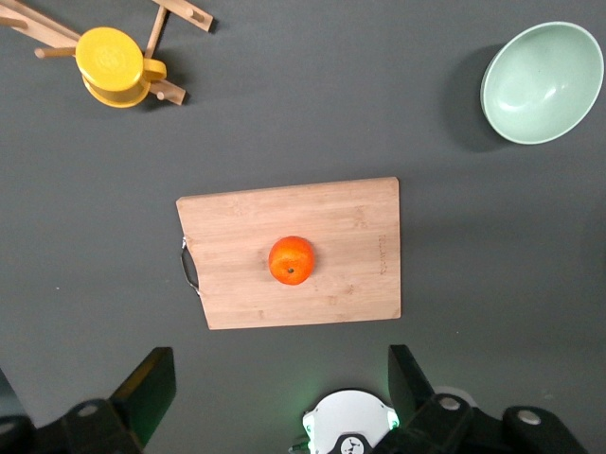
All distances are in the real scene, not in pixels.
The distance separating the spot at pixel (x=568, y=195) and the spot at pixel (x=387, y=202) is roughly 263mm.
The actual distance between the spot at pixel (x=459, y=247) and the spot at pixel (x=65, y=307) is close to 682mm.
The range from the camera to the spot at pixel (x=387, y=202) is 535mm.
The vector from the spot at pixel (x=482, y=108) to the spot at pixel (x=525, y=403) has a length of 549mm.
From the camera, the spot at pixel (x=525, y=403) is more distant than the spot at pixel (x=553, y=111) by 212mm.
The depth of the spot at pixel (x=482, y=108) is 492mm.
